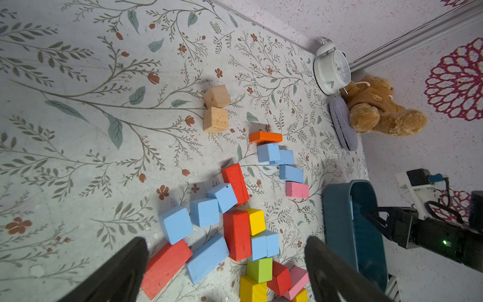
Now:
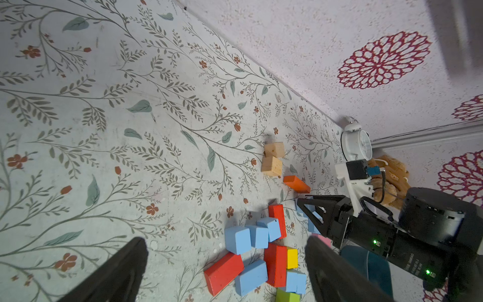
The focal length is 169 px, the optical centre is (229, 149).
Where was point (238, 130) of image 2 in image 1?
[155, 82]
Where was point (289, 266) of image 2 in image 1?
[254, 232]
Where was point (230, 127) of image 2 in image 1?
[140, 80]
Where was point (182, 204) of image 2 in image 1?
[75, 204]
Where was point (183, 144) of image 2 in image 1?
[55, 121]
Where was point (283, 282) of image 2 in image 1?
[247, 252]
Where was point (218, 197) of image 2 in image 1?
[140, 179]
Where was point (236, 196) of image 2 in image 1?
[170, 170]
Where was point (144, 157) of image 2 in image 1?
out of view
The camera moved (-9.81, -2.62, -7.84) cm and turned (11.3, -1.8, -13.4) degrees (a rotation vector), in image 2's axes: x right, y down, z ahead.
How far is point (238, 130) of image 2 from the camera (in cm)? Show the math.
Match in image 1: (155, 82)
Lens distortion: small
With the camera's turn undone = (155, 82) rotated by (-11.3, 1.8, 13.4) degrees = (178, 105)
Disparity in x = 178 − 238 = -60 px
Pixels from centre = 178 − 229 = -51 px
Depth = (focal length × move right − pixels from centre × move ahead) ÷ disparity = (169 × (-9.81) − (-51) × (-7.84)) ÷ (-60) = (-1657.89 − 399.84) ÷ (-60) = -2057.73 ÷ (-60) = 34.3 cm
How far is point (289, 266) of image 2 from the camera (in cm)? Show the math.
Match in image 1: (254, 232)
Lens distortion: small, but non-square pixels can throw off triangulation
Depth by eye ≈ 31.0 cm
